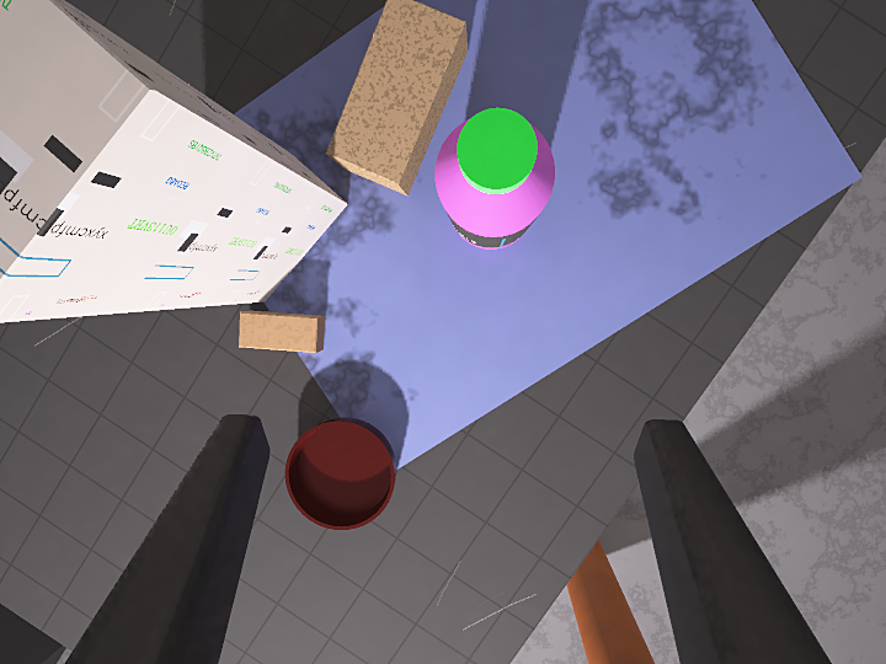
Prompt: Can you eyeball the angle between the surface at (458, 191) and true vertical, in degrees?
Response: 23

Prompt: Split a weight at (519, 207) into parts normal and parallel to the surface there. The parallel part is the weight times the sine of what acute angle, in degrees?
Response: 67

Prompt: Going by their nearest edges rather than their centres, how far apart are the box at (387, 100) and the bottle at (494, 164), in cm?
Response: 2.5

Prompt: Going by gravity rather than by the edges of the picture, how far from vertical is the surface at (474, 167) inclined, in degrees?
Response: 90

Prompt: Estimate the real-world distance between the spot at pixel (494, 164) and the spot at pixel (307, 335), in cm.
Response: 20.9

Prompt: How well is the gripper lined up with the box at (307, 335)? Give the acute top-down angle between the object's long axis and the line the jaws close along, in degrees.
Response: 3

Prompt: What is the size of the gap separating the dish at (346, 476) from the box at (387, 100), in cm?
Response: 15.1

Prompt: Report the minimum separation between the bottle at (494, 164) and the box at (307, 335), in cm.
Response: 10.5

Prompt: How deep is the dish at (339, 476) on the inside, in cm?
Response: 1.6

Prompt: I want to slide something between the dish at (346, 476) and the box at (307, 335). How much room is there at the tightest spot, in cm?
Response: 4.5

